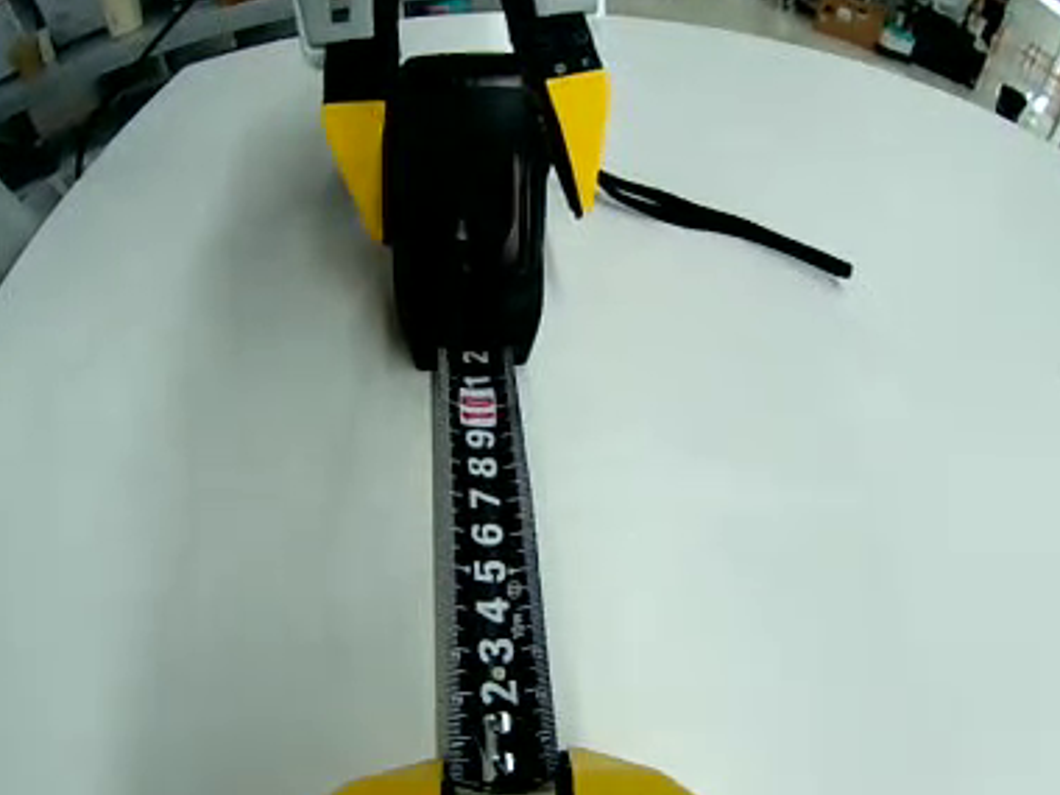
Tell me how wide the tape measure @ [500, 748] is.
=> 0.023 metres
